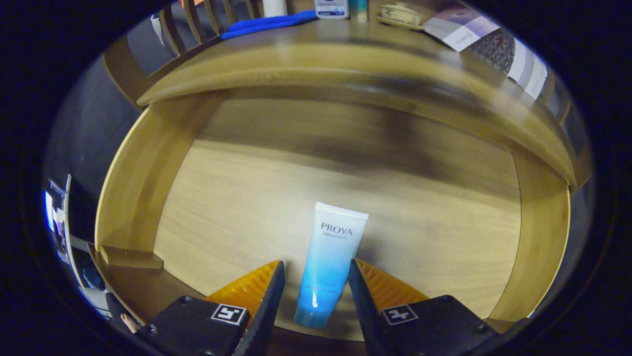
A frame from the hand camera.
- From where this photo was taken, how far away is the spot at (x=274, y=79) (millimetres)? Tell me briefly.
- The depth of the spot at (x=274, y=79) is 95 millimetres.
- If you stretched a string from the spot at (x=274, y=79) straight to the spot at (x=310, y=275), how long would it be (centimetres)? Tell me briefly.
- Going straight from the spot at (x=274, y=79) to the spot at (x=310, y=275) covers 15.4 centimetres.
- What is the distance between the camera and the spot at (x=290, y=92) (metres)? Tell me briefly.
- The depth of the spot at (x=290, y=92) is 0.231 metres.
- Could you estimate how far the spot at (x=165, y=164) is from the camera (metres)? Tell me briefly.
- From the viewpoint of this photo, the spot at (x=165, y=164) is 0.176 metres away.
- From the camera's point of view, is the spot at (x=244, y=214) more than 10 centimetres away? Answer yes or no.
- Yes.
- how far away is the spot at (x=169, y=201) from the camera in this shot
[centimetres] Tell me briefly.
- The depth of the spot at (x=169, y=201) is 18.2 centimetres.
